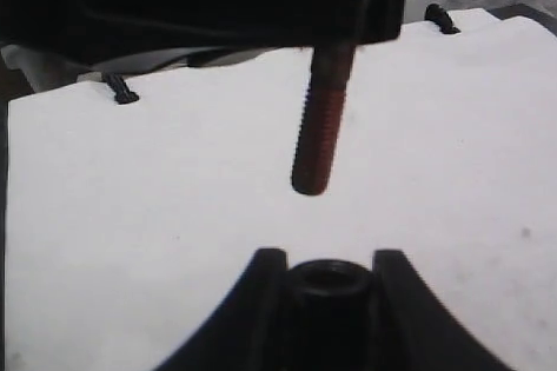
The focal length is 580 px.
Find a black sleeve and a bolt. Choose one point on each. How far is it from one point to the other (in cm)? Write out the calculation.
Black sleeve: at (327, 337), depth ≈ 10.3 cm
Bolt: at (320, 128), depth ≈ 13.1 cm
Gap across the image ≈ 3.7 cm
Depth gap = 13.1 - 10.3 = 2.8 cm
Distance = sqrt(gap across the image^2 + depth gap^2) = sqrt(3.7^2 + 2.8^2) = 4.6 cm
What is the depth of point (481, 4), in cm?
257.1
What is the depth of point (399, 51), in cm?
68.5
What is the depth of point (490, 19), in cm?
75.4
